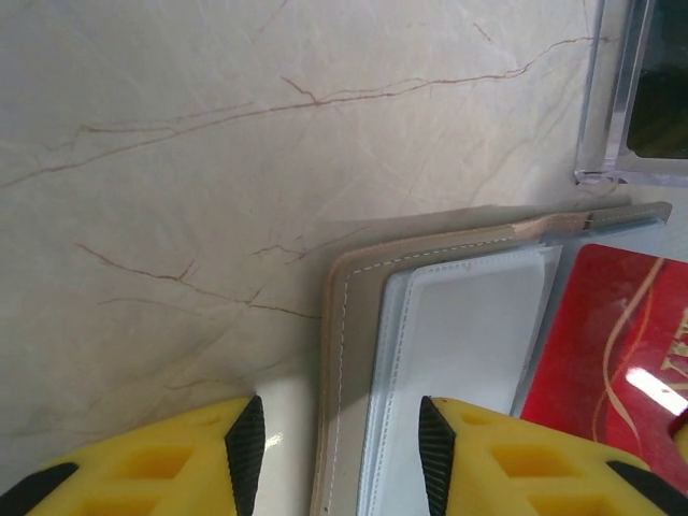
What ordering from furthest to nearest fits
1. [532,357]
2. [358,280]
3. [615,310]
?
1. [532,357]
2. [615,310]
3. [358,280]

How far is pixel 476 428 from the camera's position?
7.3 cm

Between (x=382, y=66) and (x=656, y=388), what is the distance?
4.17 inches

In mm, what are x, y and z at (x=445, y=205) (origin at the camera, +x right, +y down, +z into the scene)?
(27, -13, 104)

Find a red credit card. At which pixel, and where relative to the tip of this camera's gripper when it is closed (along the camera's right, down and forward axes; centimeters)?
(613, 355), offset (7.5, -0.9, 2.2)

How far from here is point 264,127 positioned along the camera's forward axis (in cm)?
7.3

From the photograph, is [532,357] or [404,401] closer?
[404,401]

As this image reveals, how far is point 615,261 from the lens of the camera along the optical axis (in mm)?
115

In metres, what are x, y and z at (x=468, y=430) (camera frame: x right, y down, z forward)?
(0.022, 0.029, 0.072)

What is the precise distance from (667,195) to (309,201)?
0.576 feet

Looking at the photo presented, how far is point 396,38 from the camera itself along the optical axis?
0.265ft

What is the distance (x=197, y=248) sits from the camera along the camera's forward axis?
73 millimetres

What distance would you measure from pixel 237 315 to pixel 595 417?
0.10m

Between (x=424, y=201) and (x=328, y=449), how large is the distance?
64mm

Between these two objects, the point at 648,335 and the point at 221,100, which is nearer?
the point at 221,100

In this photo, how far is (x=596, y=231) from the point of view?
13.7cm

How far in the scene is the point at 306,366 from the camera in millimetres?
96

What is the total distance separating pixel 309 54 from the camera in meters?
0.07
